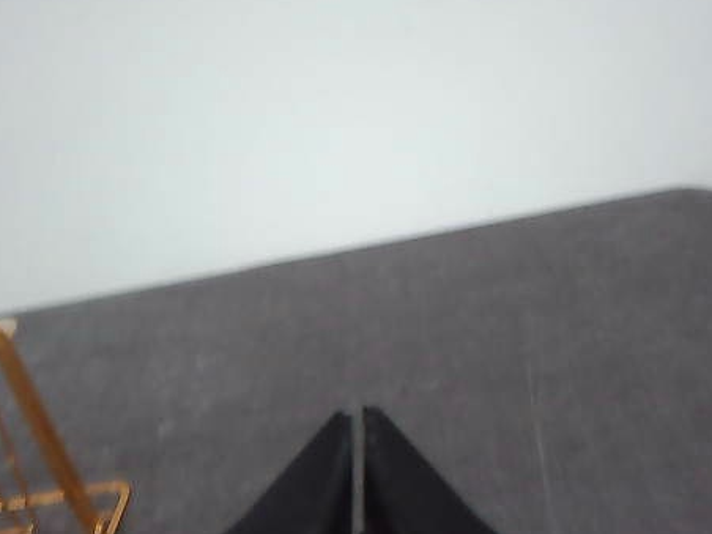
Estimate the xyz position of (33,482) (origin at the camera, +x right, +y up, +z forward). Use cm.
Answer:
(-23.3, -15.6, 51.9)

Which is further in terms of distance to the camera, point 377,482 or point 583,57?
point 583,57

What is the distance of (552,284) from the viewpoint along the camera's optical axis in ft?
2.112

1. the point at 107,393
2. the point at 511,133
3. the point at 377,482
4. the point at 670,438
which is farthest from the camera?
the point at 511,133

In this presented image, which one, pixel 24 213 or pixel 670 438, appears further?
pixel 24 213

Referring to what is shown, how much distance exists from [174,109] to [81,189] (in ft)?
0.437

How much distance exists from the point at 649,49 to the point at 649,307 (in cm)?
28.4

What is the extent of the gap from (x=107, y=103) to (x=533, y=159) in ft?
1.435

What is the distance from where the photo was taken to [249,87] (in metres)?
0.704

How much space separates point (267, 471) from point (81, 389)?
0.228m

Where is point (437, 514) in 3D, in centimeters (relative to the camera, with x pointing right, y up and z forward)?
(1.0, -3.1, 8.8)

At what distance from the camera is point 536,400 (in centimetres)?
50.0

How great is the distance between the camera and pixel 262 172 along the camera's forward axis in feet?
2.438

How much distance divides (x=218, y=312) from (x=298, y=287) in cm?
8.5

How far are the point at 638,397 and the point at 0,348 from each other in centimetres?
39.4

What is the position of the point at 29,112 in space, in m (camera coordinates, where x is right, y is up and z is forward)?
(-0.322, 0.152, 0.705)

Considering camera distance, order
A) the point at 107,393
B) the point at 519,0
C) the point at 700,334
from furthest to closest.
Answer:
the point at 519,0, the point at 107,393, the point at 700,334

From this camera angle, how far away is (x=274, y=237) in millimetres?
778

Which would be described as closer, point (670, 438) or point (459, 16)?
point (670, 438)

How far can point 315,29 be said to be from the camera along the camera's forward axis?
0.684 meters

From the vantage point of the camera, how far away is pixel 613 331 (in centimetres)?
56.0

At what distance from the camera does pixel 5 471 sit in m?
0.534

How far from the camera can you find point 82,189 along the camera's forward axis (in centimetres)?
74.2
